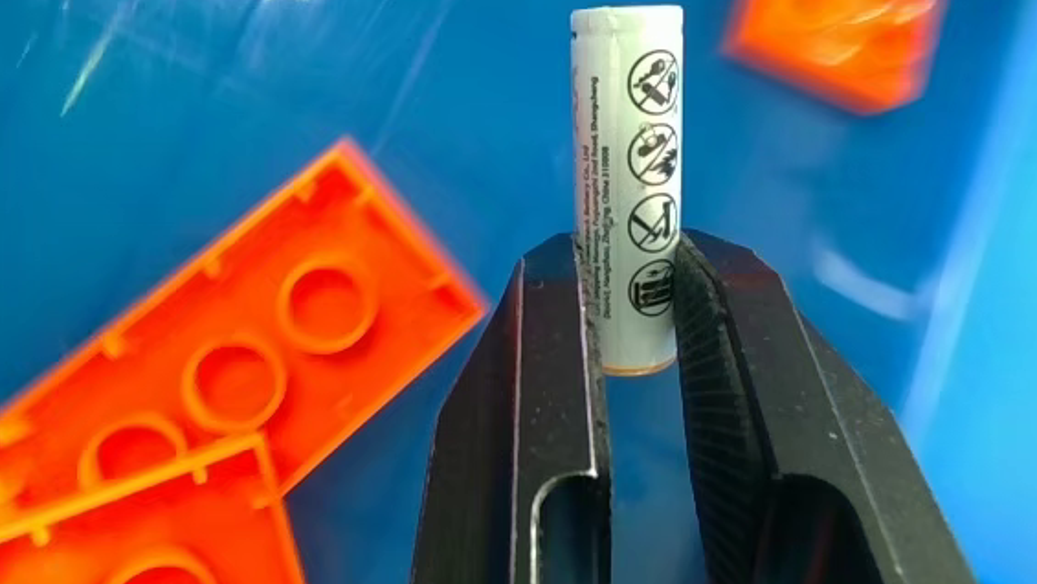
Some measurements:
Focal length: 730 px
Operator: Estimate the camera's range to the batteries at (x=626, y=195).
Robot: I'd estimate 0.09 meters.
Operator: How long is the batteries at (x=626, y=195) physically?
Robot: About 0.05 meters, I think.
